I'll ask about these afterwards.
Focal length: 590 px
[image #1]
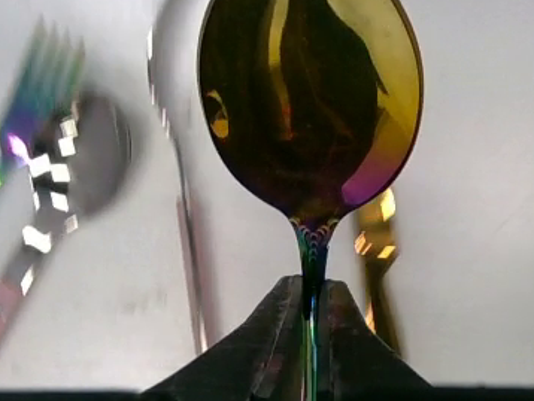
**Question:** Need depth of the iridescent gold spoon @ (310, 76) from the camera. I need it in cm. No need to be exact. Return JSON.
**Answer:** {"answer_cm": 12}

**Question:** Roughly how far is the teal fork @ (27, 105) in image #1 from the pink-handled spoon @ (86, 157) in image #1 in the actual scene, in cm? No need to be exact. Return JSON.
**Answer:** {"answer_cm": 3}

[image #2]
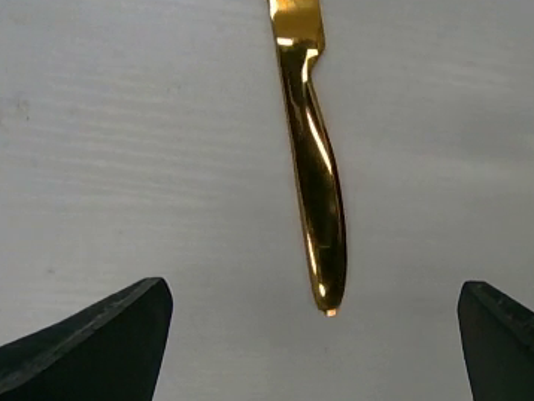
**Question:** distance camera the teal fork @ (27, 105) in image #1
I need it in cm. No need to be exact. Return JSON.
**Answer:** {"answer_cm": 28}

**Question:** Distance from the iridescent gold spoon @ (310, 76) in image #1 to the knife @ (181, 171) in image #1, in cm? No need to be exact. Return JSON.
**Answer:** {"answer_cm": 17}

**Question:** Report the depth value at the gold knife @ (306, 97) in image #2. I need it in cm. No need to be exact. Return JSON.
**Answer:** {"answer_cm": 22}

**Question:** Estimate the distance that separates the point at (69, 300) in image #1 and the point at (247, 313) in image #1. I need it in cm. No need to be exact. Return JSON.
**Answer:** {"answer_cm": 8}

